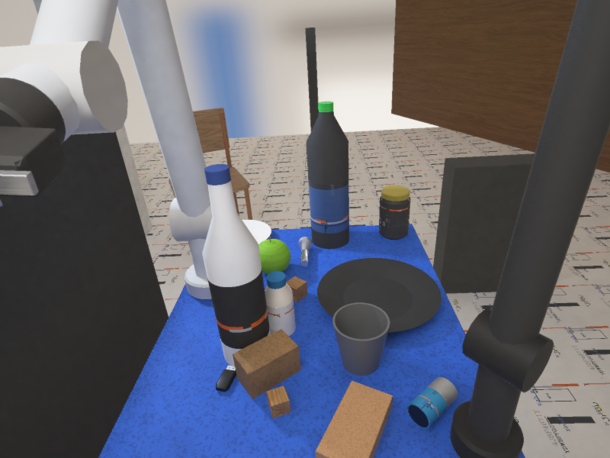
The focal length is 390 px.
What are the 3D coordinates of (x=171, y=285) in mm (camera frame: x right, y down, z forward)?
(-774, 324, 2245)

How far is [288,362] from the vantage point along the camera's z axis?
547mm

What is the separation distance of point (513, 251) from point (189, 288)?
57.2 cm

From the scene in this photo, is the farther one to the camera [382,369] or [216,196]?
[382,369]

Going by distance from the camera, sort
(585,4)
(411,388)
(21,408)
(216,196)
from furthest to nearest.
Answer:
(21,408) → (411,388) → (216,196) → (585,4)

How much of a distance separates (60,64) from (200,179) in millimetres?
323

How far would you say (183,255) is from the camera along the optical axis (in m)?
2.539

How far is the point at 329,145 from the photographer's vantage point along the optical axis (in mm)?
766

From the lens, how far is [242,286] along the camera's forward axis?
515 mm

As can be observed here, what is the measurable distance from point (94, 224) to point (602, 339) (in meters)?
1.997

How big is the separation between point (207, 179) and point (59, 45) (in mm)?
192

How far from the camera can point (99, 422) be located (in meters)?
0.774

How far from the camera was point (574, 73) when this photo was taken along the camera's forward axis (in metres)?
0.277

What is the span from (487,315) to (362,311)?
0.217 meters

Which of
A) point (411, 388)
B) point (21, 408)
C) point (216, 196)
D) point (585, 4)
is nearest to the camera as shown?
point (585, 4)

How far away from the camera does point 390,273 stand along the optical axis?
761 mm

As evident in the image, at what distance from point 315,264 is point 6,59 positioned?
60.6cm

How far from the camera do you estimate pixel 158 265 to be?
2.448 meters

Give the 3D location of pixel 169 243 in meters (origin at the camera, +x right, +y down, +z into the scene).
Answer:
(-0.938, 0.103, 2.689)

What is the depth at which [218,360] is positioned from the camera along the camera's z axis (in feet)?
1.963

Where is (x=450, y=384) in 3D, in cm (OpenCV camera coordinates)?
(18.6, 19.8, 49.6)

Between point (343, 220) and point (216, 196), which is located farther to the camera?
point (343, 220)

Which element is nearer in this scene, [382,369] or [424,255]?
[382,369]
